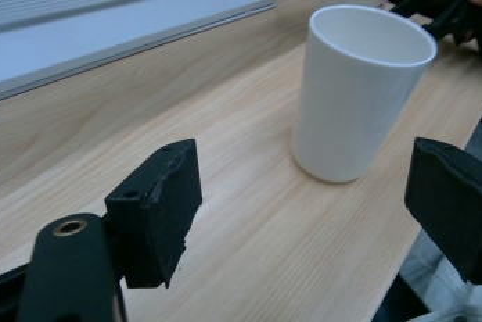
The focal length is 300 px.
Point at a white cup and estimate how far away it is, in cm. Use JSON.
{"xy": [362, 89], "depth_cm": 16.3}
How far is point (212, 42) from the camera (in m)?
0.34
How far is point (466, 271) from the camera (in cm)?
8.0
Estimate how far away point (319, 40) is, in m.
0.16
